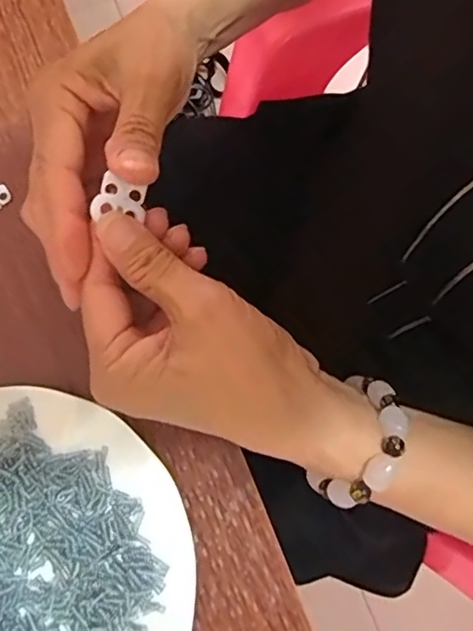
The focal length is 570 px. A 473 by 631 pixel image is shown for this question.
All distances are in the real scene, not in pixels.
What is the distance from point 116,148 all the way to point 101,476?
0.180m

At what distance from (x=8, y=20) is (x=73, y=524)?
1.024 feet

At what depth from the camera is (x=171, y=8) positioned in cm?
26.6

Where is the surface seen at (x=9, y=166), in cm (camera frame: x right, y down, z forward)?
(-14.1, -9.3, 33.3)

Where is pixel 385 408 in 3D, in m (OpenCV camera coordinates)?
(0.059, 0.036, 0.240)

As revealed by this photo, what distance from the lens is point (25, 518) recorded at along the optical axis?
309 mm

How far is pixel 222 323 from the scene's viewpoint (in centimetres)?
21.0

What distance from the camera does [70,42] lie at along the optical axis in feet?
1.145

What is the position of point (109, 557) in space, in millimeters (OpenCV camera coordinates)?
(-69, 127, 309)

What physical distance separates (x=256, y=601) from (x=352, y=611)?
0.643 m

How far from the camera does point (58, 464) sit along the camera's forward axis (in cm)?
31.2

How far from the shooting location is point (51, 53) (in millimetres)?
343

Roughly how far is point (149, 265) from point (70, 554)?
0.587ft

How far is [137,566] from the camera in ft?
1.010

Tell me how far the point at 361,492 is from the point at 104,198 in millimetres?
153

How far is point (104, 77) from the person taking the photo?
0.789ft

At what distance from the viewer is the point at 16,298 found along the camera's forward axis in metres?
0.326

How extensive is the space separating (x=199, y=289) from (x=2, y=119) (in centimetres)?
21.2
